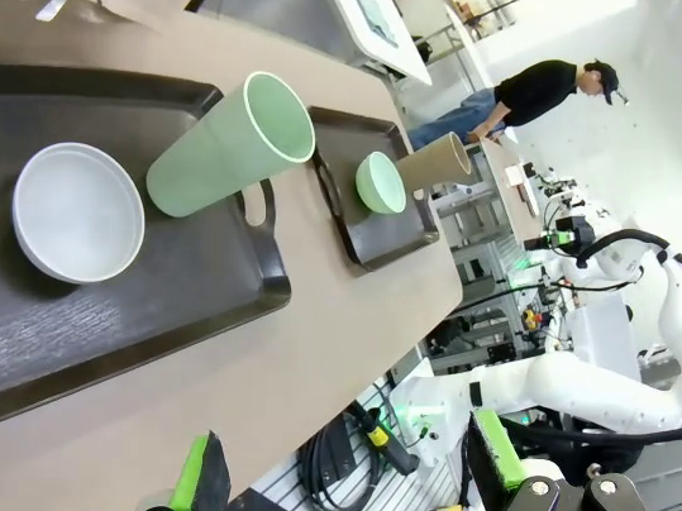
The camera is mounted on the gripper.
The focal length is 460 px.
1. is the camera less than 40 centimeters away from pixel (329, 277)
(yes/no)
no
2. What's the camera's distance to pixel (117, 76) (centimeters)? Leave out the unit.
43.6
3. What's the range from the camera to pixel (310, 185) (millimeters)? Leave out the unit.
799
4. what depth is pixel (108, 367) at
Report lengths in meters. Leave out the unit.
0.348
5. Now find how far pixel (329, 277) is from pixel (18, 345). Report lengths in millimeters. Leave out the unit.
531
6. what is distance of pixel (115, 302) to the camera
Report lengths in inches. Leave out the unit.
14.9
